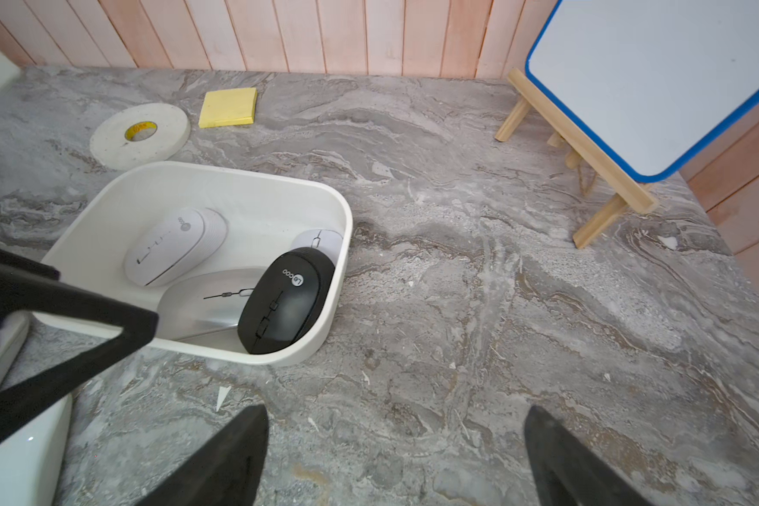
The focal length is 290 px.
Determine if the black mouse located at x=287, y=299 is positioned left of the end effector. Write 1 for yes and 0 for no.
1
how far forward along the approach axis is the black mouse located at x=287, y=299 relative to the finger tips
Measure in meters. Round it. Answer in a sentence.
Moving straight along its axis, the tool tip reaches the level of the black mouse located at x=287, y=299 after 0.14 m.
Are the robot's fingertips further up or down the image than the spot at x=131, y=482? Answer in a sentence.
The robot's fingertips are further up in the image.
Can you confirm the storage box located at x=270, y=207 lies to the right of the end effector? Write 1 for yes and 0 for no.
0
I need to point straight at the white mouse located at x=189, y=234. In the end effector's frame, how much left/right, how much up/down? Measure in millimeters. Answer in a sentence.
The sideways and vertical offset from the gripper's axis to the white mouse located at x=189, y=234 is 227 mm left and 35 mm down.
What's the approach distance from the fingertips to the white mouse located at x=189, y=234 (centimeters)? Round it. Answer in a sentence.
The approach depth from the fingertips to the white mouse located at x=189, y=234 is about 23 cm.
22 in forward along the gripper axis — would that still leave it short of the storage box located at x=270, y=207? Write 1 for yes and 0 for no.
0
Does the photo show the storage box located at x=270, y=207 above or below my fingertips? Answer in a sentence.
The storage box located at x=270, y=207 appears above the fingertips in the photo.
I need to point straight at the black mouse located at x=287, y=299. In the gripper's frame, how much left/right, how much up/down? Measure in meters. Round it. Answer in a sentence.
In the gripper's own frame, pointing the fingers straight at the black mouse located at x=287, y=299 calls for a shift of 0.09 m left and 0.05 m down.
